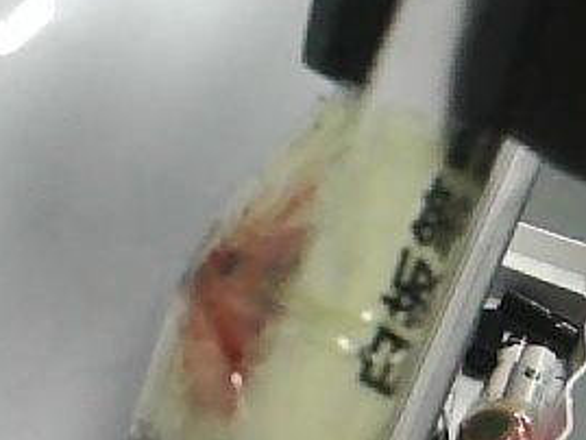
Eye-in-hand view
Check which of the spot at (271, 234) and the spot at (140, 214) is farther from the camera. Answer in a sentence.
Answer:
Seen from the camera, of the spot at (271, 234) and the spot at (140, 214) the further one is the spot at (140, 214).
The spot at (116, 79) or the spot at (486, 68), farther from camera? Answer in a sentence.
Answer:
Depth comparison of the spot at (116, 79) and the spot at (486, 68): the farther is the spot at (116, 79).
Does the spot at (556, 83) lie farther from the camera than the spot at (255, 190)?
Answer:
no
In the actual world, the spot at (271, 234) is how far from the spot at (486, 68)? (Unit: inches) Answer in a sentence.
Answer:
The 3D distance between the spot at (271, 234) and the spot at (486, 68) comes to 1.2 in.
